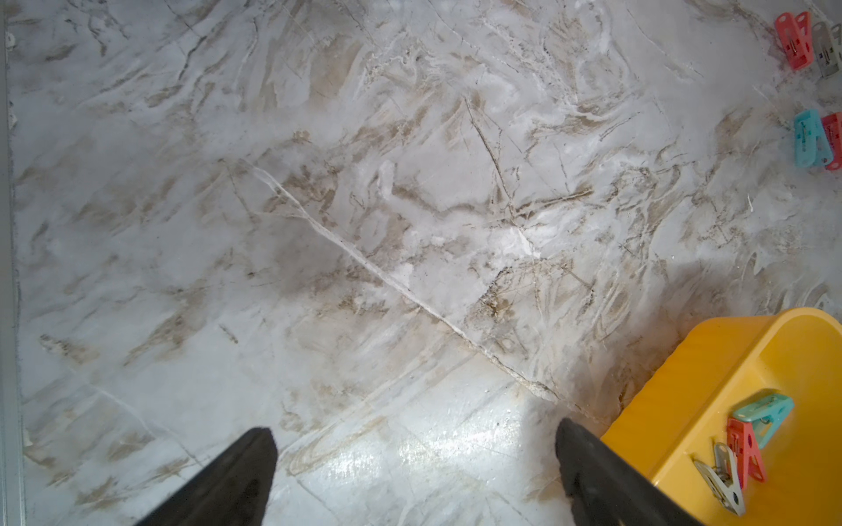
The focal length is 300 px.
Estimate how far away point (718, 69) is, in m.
0.30
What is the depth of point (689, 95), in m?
0.29
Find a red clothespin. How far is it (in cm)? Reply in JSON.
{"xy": [743, 446], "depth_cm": 25.9}
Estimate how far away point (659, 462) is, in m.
0.20
